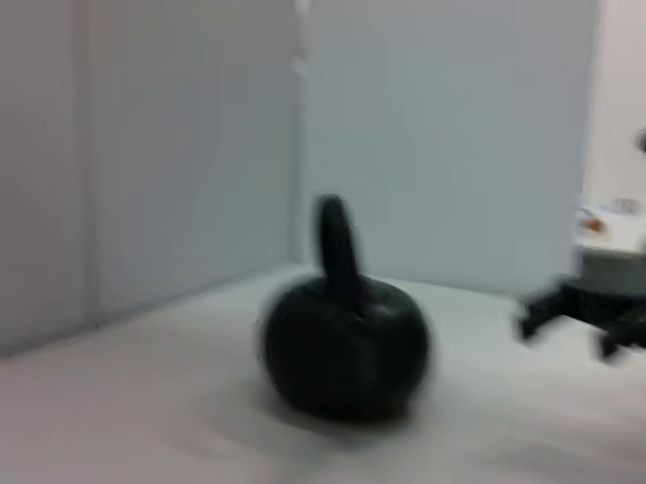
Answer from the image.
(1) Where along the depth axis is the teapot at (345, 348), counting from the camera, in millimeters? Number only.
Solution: 407
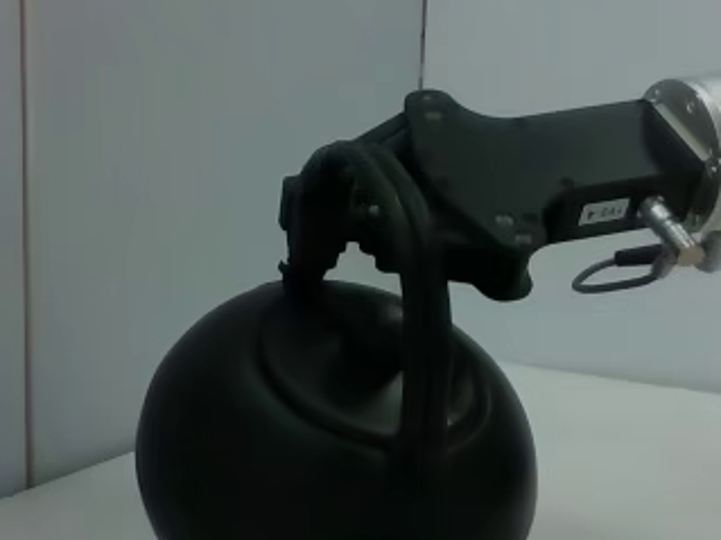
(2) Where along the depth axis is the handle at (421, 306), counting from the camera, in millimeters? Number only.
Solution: 378
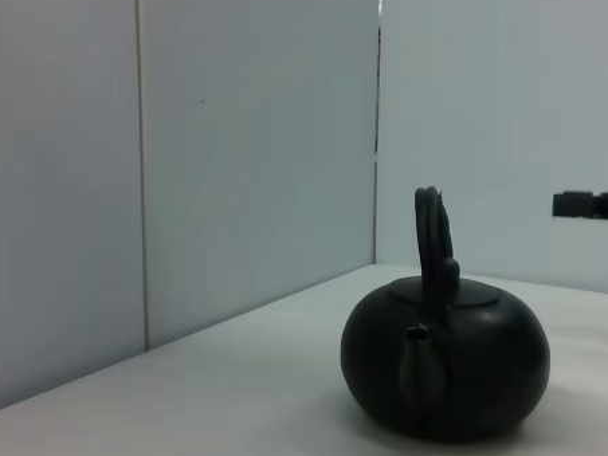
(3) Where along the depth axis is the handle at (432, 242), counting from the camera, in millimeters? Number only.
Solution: 494
